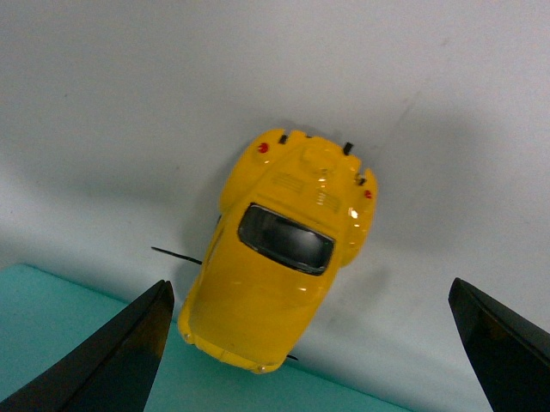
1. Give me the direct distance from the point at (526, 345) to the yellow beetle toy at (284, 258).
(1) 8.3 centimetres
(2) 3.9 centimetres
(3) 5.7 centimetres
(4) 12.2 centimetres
3
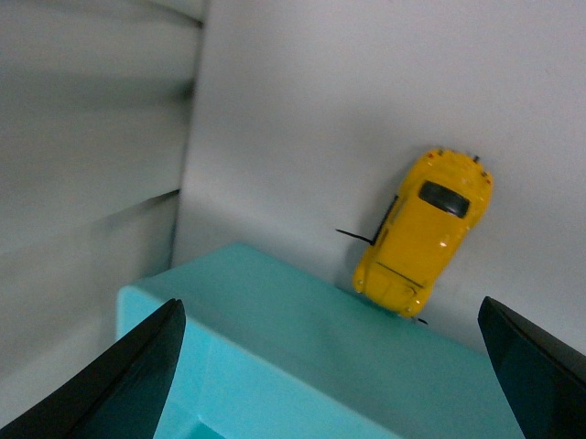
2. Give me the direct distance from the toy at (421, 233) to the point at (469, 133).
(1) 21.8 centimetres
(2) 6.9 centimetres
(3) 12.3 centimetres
2
